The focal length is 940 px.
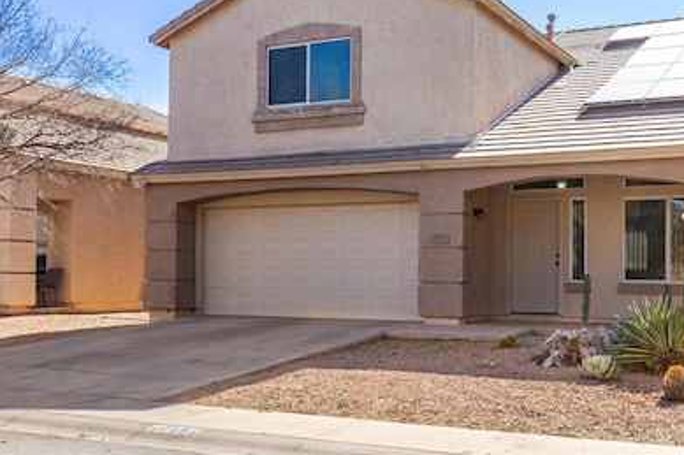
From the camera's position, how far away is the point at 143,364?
1282 cm

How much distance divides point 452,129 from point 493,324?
3455 mm

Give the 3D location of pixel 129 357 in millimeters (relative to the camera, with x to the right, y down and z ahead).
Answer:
(-3071, 1878, 13427)

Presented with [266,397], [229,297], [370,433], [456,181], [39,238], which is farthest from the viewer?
[39,238]

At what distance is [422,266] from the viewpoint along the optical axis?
52.6 feet

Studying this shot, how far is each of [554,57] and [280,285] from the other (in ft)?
24.6

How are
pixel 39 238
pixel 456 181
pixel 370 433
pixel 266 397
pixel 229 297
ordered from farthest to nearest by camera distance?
pixel 39 238 → pixel 229 297 → pixel 456 181 → pixel 266 397 → pixel 370 433

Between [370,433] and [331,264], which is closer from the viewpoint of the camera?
[370,433]

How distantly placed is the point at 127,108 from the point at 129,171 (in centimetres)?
204

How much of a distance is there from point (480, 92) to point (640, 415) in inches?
338

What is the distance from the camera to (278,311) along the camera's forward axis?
18.3m

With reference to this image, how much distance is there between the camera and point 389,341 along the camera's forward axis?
14.3m

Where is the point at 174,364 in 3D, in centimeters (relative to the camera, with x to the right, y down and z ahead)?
(-229, 188, 1278)

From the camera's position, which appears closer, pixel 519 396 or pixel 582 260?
pixel 519 396

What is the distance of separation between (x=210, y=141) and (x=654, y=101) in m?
8.31

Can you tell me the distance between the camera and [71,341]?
603 inches

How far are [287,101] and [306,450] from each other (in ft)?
35.4

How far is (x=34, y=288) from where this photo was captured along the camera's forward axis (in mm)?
21164

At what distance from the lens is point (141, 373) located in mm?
12207

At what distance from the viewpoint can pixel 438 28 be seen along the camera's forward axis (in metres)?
16.7

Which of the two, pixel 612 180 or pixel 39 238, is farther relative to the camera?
pixel 39 238

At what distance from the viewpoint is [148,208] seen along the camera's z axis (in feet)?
61.2

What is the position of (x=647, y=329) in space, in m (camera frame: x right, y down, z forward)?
(3.57, 1.19, 11.10)
